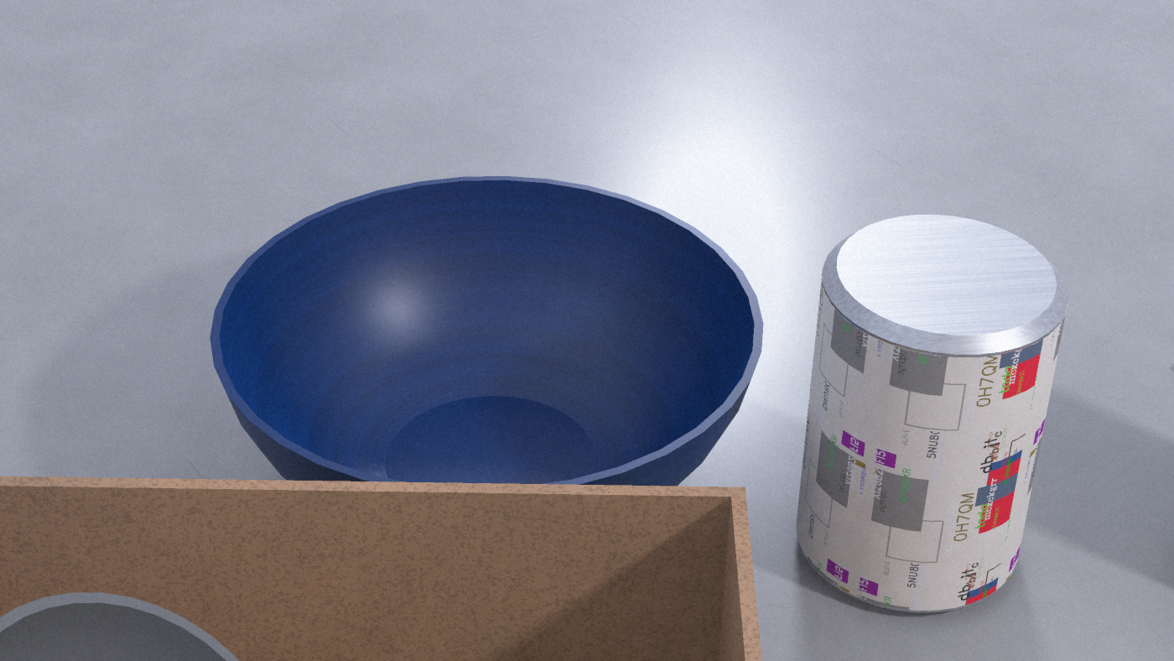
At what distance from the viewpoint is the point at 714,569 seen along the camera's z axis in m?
0.56

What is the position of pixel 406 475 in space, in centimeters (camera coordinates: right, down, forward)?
(-6.3, 5.0, 65.6)

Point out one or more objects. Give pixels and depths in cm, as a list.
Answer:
- can (927,409): 55.8 cm

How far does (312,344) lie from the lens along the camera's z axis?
0.68 metres

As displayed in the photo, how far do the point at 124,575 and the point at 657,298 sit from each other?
22.3 centimetres

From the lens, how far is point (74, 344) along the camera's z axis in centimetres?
72.3

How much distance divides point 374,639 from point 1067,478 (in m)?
0.26

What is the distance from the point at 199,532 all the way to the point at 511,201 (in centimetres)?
20.5

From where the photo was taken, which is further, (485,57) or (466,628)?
(485,57)

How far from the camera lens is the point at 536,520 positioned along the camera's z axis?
54.6 cm

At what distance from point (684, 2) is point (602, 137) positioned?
0.15 metres

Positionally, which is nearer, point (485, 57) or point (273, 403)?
point (273, 403)

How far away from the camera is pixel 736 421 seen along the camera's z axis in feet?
2.26

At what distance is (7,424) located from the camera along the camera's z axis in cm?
68.2

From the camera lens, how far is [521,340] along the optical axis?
2.313 feet

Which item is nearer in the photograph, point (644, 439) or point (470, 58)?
point (644, 439)

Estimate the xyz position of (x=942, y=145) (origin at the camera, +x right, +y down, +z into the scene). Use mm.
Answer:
(161, -84, 857)

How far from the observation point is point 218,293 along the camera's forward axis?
0.75 m
